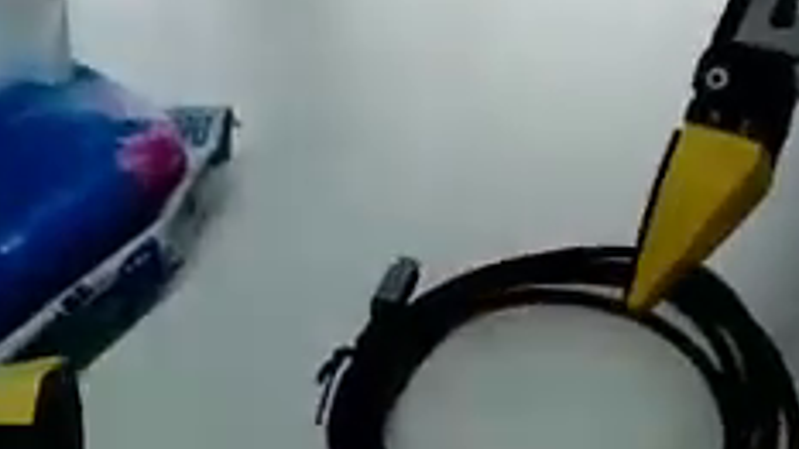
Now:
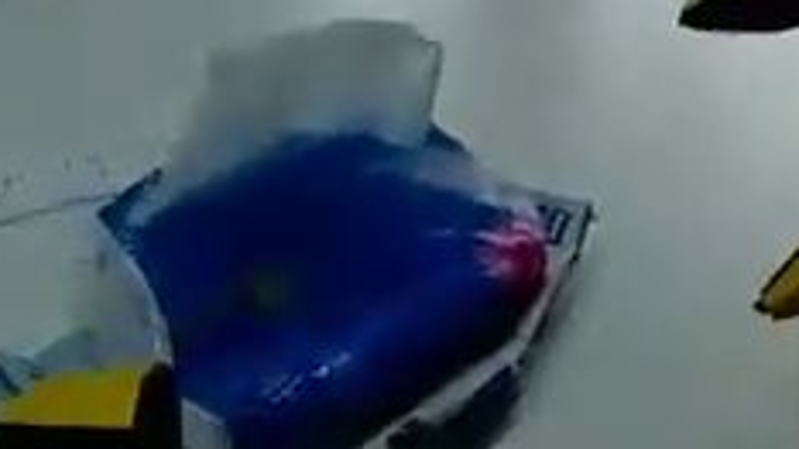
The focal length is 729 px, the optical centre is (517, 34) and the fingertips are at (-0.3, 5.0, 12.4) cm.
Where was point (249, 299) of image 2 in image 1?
out of view
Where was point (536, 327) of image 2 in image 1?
[180, 208]
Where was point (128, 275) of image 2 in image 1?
out of view
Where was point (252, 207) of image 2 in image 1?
out of view
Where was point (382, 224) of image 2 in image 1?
[47, 144]
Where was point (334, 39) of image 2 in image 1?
out of view
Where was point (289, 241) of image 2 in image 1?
out of view
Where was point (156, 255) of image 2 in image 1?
out of view
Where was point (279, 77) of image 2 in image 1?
out of view
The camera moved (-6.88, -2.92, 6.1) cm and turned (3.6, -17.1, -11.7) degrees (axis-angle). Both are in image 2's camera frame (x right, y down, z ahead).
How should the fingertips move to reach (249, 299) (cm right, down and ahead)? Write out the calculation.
In image 1: out of view, so can't triangulate
Estimated depth ≈ 17.5 cm
Right of the camera ≈ -7.1 cm
Down from the camera ≈ 7.0 cm
From the fingertips = (right, down, depth) - fingertips = (-7.1, 7.0, 17.5) - (-0.3, 5.0, 12.4) = (-6.8, 2.0, 5.1) cm
Between the fingers? no
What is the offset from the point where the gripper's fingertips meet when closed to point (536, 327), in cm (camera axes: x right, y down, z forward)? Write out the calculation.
In image 1: (180, 208)
Lens distortion: too large to triangulate
Estimated depth ≈ 22.3 cm
Right of the camera ≈ 0.6 cm
Down from the camera ≈ 9.5 cm
From the fingertips = (right, down, depth) - fingertips = (0.6, 9.5, 22.3) - (-0.3, 5.0, 12.4) = (0.9, 4.5, 9.9) cm
Between the fingers? no
